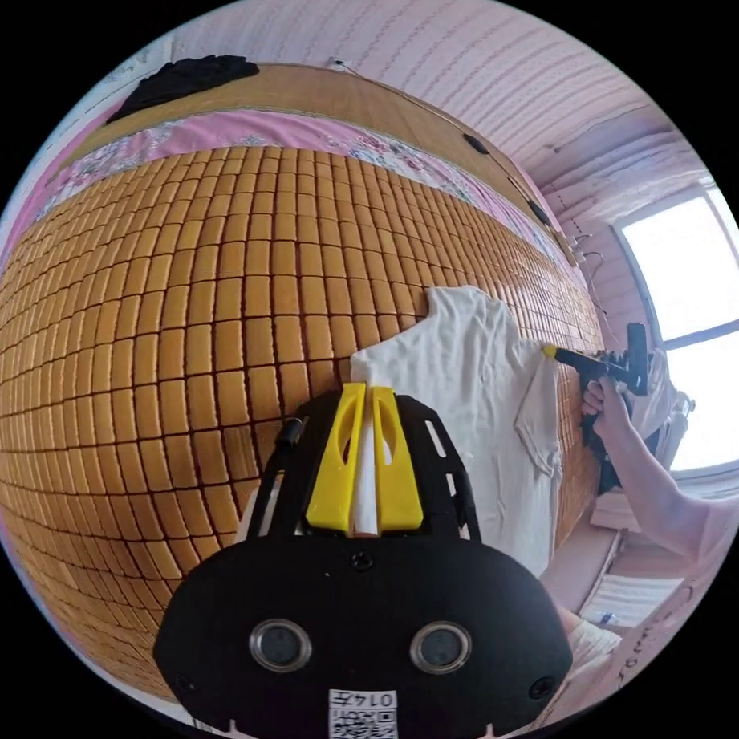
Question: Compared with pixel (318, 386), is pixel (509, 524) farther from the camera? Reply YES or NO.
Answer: YES

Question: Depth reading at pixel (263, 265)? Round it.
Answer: roughly 8 in

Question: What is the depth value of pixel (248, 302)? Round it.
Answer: roughly 7 in

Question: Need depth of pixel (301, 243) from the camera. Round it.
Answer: roughly 8 in

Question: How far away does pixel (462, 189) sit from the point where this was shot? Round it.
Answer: roughly 16 in

